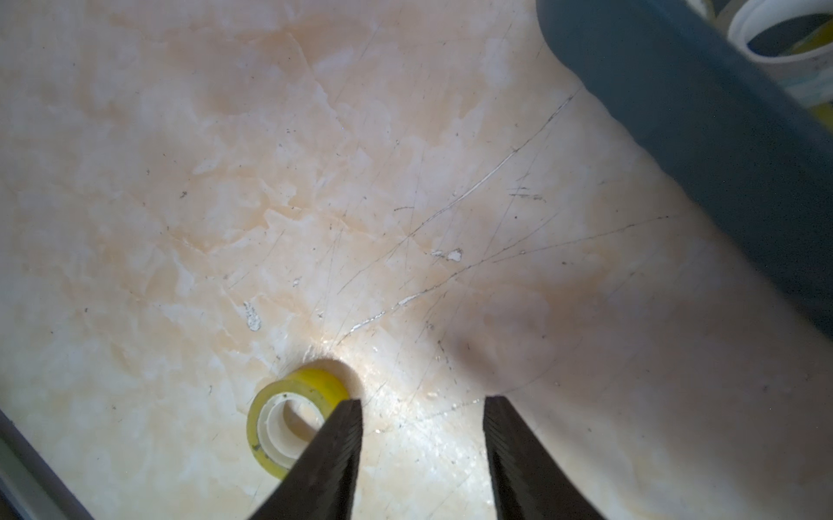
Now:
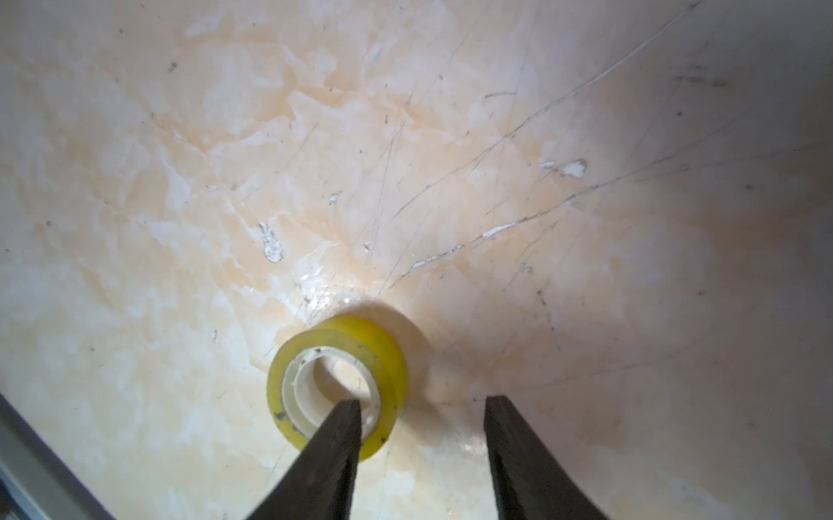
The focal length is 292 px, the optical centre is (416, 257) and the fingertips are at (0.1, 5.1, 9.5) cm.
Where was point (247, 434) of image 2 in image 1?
[234, 468]
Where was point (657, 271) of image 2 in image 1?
[514, 322]
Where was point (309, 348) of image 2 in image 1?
[277, 394]
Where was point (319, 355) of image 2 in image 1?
[285, 399]
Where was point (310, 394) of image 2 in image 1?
[280, 430]
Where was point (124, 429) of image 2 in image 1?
[136, 473]
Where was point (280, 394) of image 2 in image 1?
[256, 431]
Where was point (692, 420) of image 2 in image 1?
[550, 430]
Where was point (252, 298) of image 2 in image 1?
[238, 359]
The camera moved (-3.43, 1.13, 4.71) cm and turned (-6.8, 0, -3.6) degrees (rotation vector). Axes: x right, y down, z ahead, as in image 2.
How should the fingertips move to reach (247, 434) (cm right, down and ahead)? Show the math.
Same point in image 1: (234, 468)
Lens distortion: small, but non-square pixels can throw off triangulation
Estimated depth ≈ 12.7 cm
Right of the camera ≈ -7.4 cm
Down from the camera ≈ 7.2 cm
From the fingertips = (right, down, depth) - fingertips = (-7.4, 7.2, 12.7) - (0.1, 5.1, 9.5) = (-7.5, 2.1, 3.2) cm
Is that point where the fingertips would close? no
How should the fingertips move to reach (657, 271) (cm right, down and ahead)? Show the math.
Same point in image 1: (514, 322)
Lens distortion: small
Without the rotation = (514, 322) rotated by (6.8, 0, 3.6) degrees = (509, 292)
Disparity in x = 509 - 657 = -148 px
Pixels from centre = 509 - 416 = 93 px
Depth = (focal length · move right - pixels from centre · move ahead) / disparity = (292 · (-3.43) - 93 · 4.71) / (-148) = (-1001.56 - 438.03) / (-148) = -1439.59 / (-148) = 9.7 cm
Right of the camera = (x - centre x) · depth / focal length = (657 - 416) · 9.7 / 292 = 8.0 cm
Down from the camera = (y - centre y) · depth / focal length = (271 - 257) · 9.7 / 292 = 0.5 cm
From the fingertips = (right, down, depth) - fingertips = (8.0, 0.5, 9.7) - (0.1, 5.1, 9.5) = (7.9, -4.6, 0.2) cm
Is that point where the fingertips would close? no
